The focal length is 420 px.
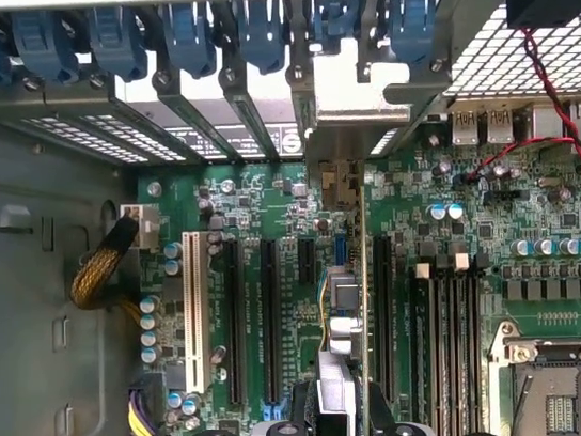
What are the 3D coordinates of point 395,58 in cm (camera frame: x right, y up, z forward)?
(3.1, 4.6, 12.3)

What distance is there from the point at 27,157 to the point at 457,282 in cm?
20.9

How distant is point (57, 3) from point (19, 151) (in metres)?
0.092

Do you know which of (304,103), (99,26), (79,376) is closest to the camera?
(99,26)

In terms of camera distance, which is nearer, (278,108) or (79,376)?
(278,108)

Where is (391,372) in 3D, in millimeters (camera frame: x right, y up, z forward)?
(55, -85, 225)

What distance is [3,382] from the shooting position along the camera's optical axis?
0.146m

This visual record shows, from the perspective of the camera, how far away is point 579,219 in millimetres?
225

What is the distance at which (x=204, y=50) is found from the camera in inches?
4.61

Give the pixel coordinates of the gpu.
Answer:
(351, 285)

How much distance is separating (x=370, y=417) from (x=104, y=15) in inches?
4.96

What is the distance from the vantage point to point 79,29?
12.3 centimetres

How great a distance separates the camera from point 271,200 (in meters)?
0.238

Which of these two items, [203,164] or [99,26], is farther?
[203,164]

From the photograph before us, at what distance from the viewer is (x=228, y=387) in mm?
233

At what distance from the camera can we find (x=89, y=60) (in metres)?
0.131

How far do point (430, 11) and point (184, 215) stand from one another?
0.170 meters

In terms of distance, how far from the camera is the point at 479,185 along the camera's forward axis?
229mm
